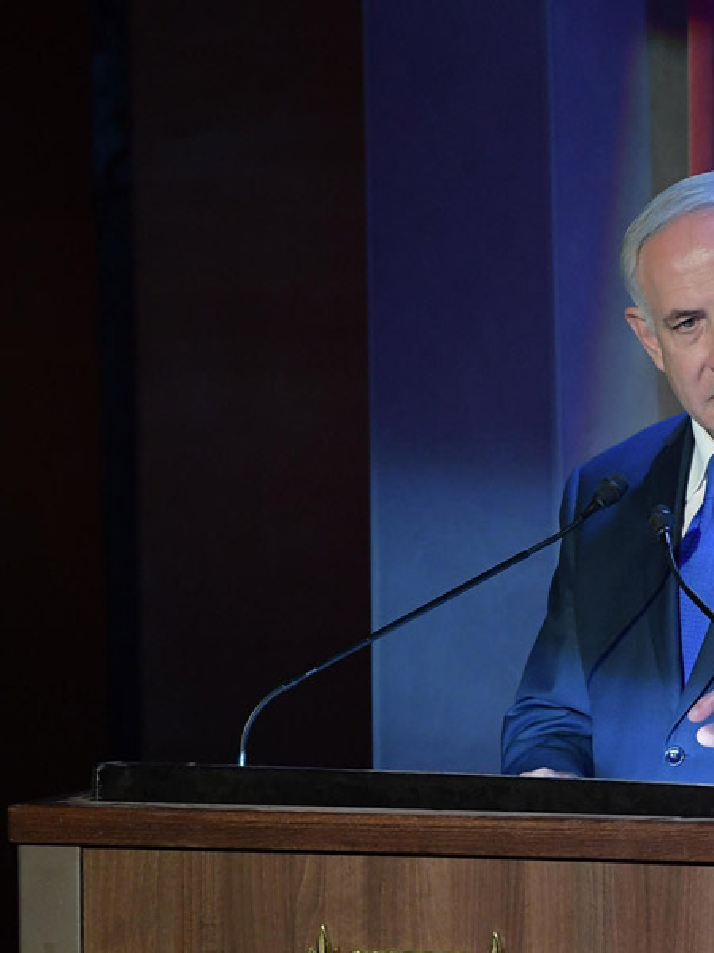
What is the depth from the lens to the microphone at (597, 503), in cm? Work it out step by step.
Edge pixels: (237, 745), (615, 478)
Actual span across the line of sight: about 39.4 cm
Apparent span = sqrt((615 - 237)^2 + (745 - 478)^2) = 463 px
Focal length: about 9680 px
Depth = focal length * actual span / apparent span = 9680 * 39.4 / 463 = 823.7 cm
